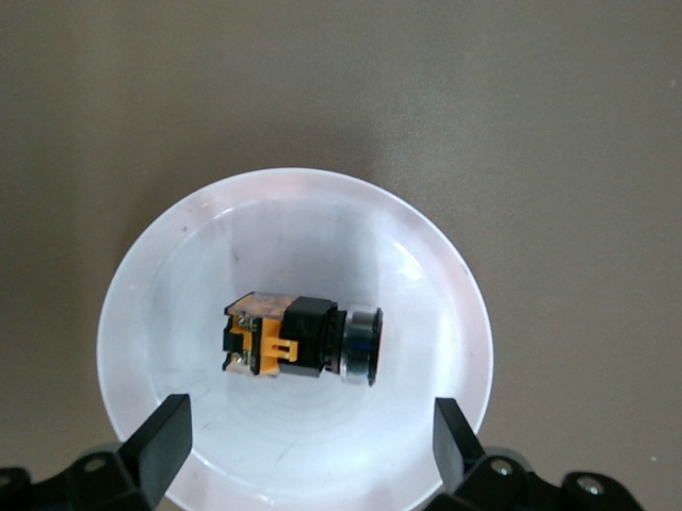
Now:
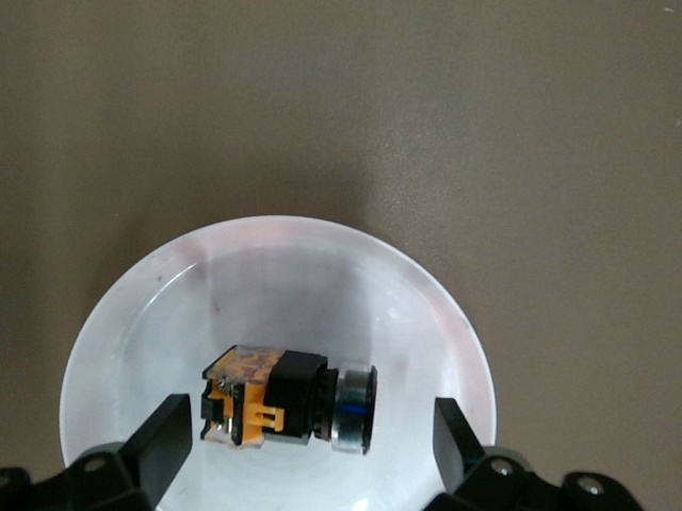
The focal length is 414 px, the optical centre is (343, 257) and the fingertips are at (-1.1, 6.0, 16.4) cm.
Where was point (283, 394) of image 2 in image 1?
[297, 329]
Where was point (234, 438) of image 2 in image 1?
[253, 368]
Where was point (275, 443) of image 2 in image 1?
[289, 374]
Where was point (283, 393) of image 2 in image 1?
[297, 328]
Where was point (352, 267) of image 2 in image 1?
[361, 220]
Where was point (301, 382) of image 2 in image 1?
[312, 318]
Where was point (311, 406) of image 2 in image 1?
[322, 341]
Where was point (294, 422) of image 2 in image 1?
[307, 354]
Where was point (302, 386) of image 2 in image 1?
[313, 321]
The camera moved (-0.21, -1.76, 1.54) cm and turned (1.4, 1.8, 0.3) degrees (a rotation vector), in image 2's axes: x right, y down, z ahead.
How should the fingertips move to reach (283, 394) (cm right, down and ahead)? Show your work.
Match in image 1: (297, 329)
Lens distortion: small
With the camera's turn undone = (297, 329) rotated by (-1.4, -1.8, -0.3) degrees = (284, 340)
Parallax in y = 340 - 394 = -54 px
Pixels from centre = 340 - 257 = 83 px
Depth = (focal length * move down - pixels from centre * move ahead) / parallax = (414 * (-1.76) - 83 * 1.54) / (-54) = (-728.64 - 127.82) / (-54) = -856.46 / (-54) = 15.9 cm
Right of the camera = (x - centre x) * depth / focal length = (283 - 343) * 15.9 / 414 = -2.3 cm
Down from the camera = (y - centre y) * depth / focal length = (394 - 257) * 15.9 / 414 = 5.3 cm
From the fingertips = (right, down, depth) - fingertips = (-2.3, 5.3, 15.9) - (-1.1, 6.0, 16.4) = (-1.2, -0.7, -0.5) cm
If I closed now, would that point be between the fingertips? yes
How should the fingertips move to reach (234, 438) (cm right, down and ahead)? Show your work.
Match in image 1: (253, 368)
Lens distortion: small
With the camera's turn undone = (253, 368) rotated by (-1.4, -1.8, -0.3) degrees = (239, 380)
Parallax in y = 380 - 438 = -58 px
Pixels from centre = 380 - 257 = 123 px
Depth = (focal length * move down - pixels from centre * move ahead) / parallax = (414 * (-1.76) - 123 * 1.54) / (-58) = (-728.64 - 189.42) / (-58) = -918.06 / (-58) = 15.8 cm
Right of the camera = (x - centre x) * depth / focal length = (234 - 343) * 15.8 / 414 = -4.2 cm
Down from the camera = (y - centre y) * depth / focal length = (438 - 257) * 15.8 / 414 = 6.9 cm
From the fingertips = (right, down, depth) - fingertips = (-4.2, 6.9, 15.8) - (-1.1, 6.0, 16.4) = (-3.1, 0.9, -0.6) cm
If I closed now, would that point be between the fingertips? maybe
